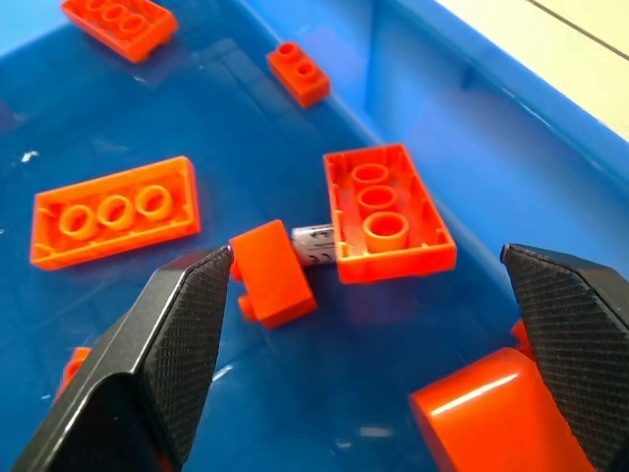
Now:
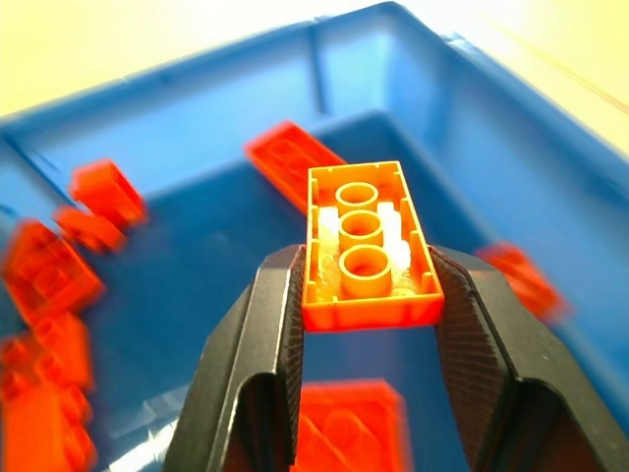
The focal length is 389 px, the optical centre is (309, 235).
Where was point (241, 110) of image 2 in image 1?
out of view
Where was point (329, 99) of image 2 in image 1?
out of view
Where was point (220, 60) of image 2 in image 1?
out of view
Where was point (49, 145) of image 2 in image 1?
out of view
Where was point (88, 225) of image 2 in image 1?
out of view
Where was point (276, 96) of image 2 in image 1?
out of view
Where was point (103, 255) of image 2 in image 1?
out of view
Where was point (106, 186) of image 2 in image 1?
out of view
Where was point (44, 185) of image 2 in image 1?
out of view
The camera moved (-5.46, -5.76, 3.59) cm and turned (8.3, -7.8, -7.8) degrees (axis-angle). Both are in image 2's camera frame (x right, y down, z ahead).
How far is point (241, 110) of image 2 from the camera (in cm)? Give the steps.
Same point in image 1: out of view, so can't triangulate
Estimated depth ≈ 20.2 cm
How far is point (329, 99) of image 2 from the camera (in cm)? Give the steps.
Same point in image 1: out of view, so can't triangulate
Estimated depth ≈ 21.5 cm
